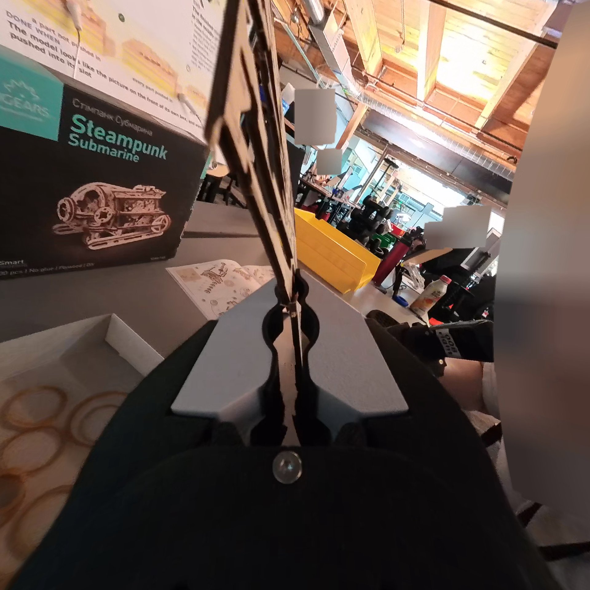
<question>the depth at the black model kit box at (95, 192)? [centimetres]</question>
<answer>23 cm</answer>
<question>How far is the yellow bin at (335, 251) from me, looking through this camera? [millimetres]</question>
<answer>634 mm</answer>
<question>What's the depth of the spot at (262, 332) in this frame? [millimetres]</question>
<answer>89 mm</answer>
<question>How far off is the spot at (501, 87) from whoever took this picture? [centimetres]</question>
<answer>344 cm</answer>
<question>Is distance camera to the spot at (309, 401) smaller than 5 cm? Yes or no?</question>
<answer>no</answer>
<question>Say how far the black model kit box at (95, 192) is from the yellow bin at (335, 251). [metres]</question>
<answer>0.50 m</answer>
